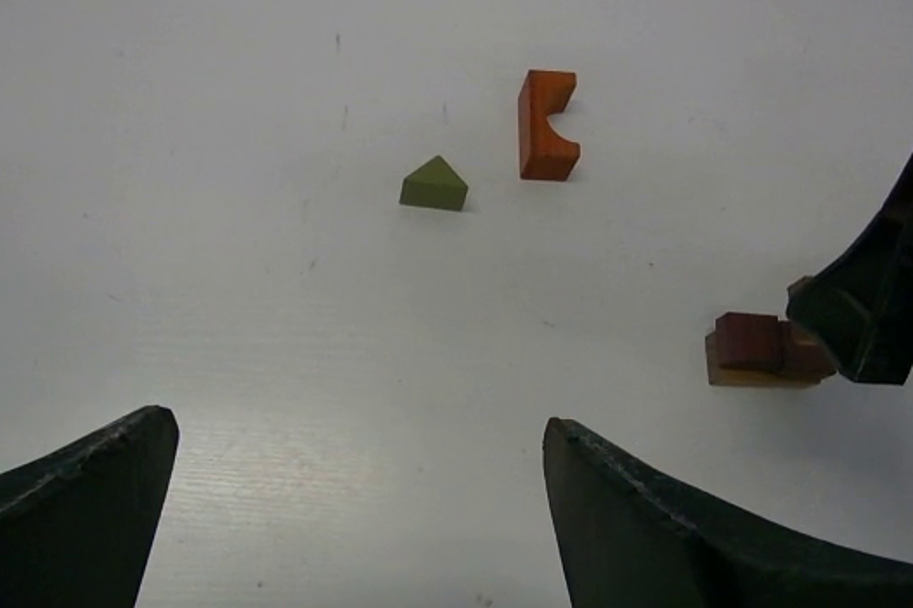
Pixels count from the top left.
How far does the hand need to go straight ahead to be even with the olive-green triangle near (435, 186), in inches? 10 inches
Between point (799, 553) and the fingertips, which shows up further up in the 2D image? the fingertips
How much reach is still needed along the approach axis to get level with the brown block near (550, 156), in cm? 26 centimeters
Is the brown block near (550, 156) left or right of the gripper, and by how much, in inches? 4 inches to the right
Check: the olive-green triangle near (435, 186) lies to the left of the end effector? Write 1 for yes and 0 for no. 0
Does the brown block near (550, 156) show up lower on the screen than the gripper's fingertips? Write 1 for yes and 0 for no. 0
